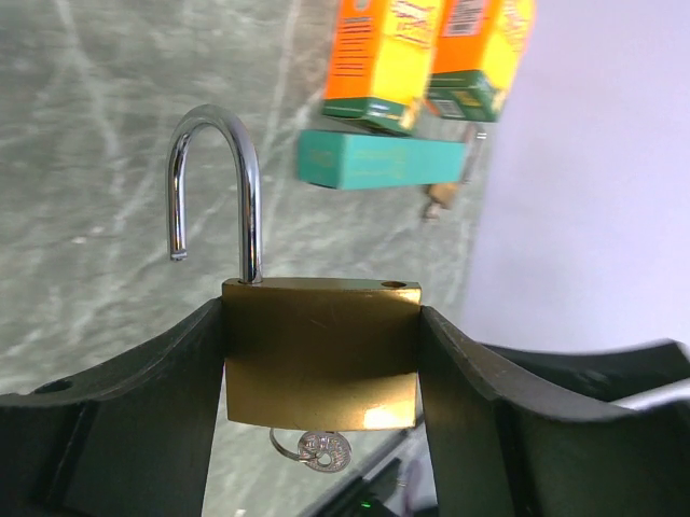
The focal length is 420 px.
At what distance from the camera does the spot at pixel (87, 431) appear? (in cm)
6.2 centimeters
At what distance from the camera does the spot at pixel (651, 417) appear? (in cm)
3.9 centimeters
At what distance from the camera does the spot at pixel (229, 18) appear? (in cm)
25.6 centimeters
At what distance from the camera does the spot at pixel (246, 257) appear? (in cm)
14.0 centimeters
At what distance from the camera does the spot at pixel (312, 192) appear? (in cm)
35.2 centimeters
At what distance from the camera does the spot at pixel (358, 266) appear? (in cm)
43.1 centimeters
